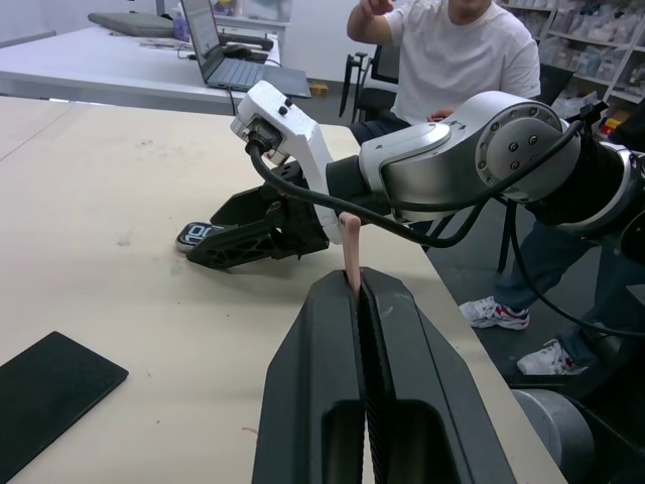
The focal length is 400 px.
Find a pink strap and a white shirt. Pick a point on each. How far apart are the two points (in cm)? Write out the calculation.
Pink strap: pixel (350, 222), depth ≈ 9.0 cm
White shirt: pixel (454, 63), depth ≈ 106.9 cm
Offset across the image ≈ 59.7 cm
Depth offset = 106.9 - 9.0 = 97.9 cm
Distance = √(offset across the image² + depth offset²) = √(59.7² + 97.9²) = 114.7 cm
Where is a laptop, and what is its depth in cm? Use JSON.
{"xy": [223, 73], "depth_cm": 101.7}
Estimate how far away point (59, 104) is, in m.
0.576
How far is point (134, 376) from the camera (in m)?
0.210
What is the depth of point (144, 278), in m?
0.275
